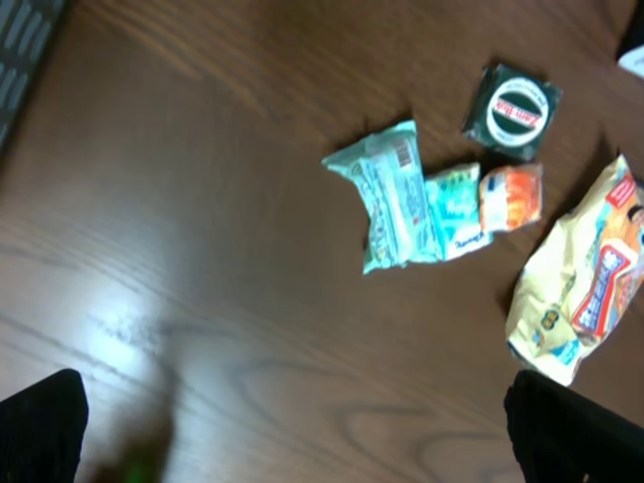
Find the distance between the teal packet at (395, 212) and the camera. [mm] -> Approx. 364 mm.
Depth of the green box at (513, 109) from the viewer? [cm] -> Approx. 37.9 cm.
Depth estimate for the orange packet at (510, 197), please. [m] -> Approx. 0.365 m.
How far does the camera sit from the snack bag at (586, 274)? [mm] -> Approx. 411 mm.
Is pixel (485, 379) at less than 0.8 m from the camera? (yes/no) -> Yes.
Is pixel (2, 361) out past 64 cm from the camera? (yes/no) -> No.
